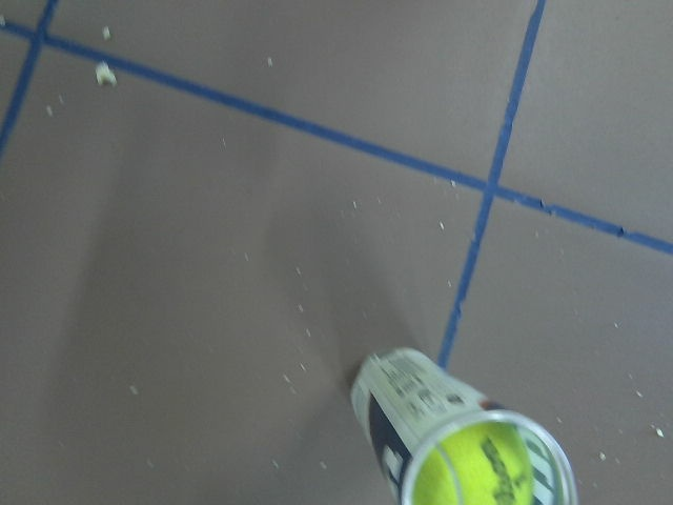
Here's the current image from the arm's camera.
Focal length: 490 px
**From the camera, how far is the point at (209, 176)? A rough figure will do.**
The camera is 43 cm from the point at (209, 176).

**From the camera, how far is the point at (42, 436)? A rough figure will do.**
The camera is 40 cm from the point at (42, 436).

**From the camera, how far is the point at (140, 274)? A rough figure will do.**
The camera is 42 cm from the point at (140, 274).

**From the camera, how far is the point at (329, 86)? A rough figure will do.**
The camera is 45 cm from the point at (329, 86).

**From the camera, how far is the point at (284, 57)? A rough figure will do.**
The camera is 45 cm from the point at (284, 57).

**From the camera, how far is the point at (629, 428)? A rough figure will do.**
The camera is 44 cm from the point at (629, 428).

